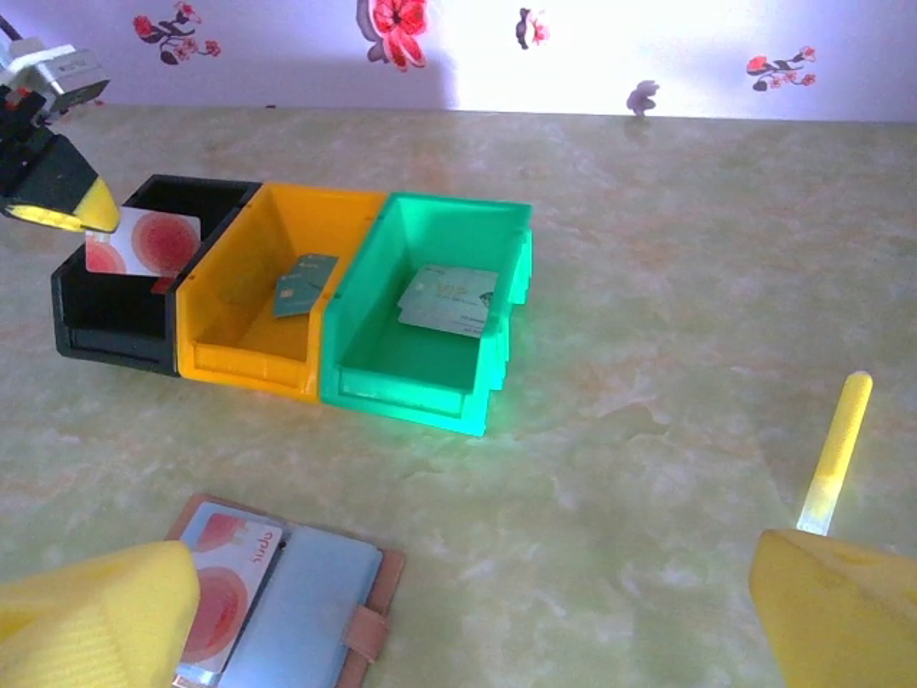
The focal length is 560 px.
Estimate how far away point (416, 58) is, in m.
0.66
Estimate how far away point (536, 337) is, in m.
0.46
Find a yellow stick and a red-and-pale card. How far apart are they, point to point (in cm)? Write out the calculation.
Yellow stick: at (826, 486), depth ≈ 34.2 cm
Red-and-pale card: at (151, 244), depth ≈ 44.3 cm
Gap in the image plane ≈ 50.3 cm
Depth gap = 44.3 - 34.2 = 10.1 cm
Straight-line distance = √(gap in the image plane² + depth gap²) = √(50.3² + 10.1²) = 51.3 cm
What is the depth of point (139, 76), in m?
0.77
